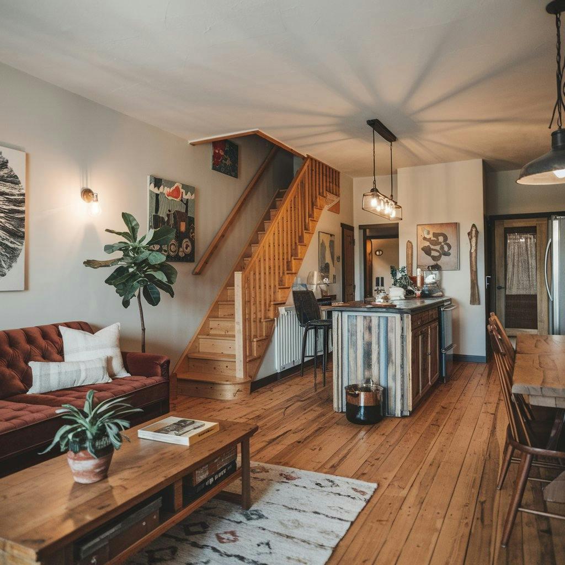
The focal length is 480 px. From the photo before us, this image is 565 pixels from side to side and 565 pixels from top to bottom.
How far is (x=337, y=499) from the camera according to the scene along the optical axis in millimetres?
2625

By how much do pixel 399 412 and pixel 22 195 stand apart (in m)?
3.61

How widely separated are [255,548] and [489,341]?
244 inches

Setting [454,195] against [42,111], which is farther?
[454,195]

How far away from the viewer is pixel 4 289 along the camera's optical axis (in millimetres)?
3592

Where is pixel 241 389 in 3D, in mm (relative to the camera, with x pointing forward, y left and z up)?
(5012, 428, -1132)

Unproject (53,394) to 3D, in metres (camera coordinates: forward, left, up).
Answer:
(3.30, 1.59, -0.78)

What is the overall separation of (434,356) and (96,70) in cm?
425

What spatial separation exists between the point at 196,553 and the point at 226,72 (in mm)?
3257

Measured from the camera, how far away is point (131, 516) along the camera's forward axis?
5.94ft

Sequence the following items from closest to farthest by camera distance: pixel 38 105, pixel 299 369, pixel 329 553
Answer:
pixel 329 553
pixel 38 105
pixel 299 369

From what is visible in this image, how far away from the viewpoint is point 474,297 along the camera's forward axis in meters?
6.93

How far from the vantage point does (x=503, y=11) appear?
2.91 meters

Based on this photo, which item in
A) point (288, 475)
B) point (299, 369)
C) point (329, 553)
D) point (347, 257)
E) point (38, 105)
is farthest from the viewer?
point (347, 257)

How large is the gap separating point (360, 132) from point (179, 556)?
4.71 m

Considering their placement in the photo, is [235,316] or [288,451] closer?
[288,451]

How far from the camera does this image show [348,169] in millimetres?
7672

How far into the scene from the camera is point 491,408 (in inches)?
177

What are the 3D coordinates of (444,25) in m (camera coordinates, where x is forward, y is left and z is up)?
(3.08, -1.05, 1.66)

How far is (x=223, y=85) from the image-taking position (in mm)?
3965

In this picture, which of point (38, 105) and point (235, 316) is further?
point (235, 316)

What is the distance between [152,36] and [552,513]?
3.53 meters

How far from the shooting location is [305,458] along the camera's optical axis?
3260mm
